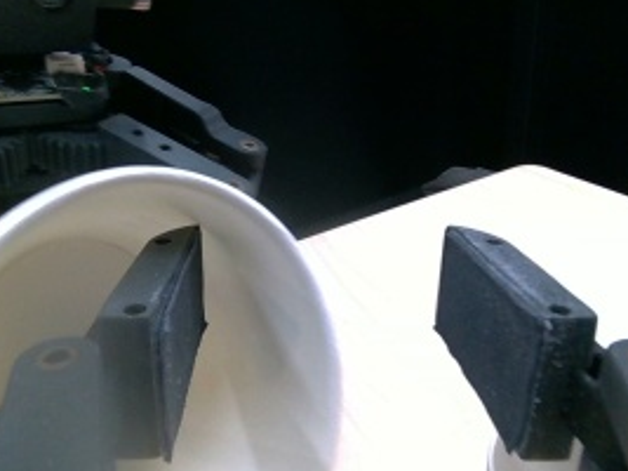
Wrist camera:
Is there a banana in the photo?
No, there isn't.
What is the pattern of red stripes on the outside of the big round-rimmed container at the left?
The container has no red stripes; it is plain white.
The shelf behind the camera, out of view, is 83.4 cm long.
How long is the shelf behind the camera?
83.4 cm
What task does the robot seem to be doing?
Grasping a white container by its rim
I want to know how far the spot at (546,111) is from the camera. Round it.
Approximately 122 cm.
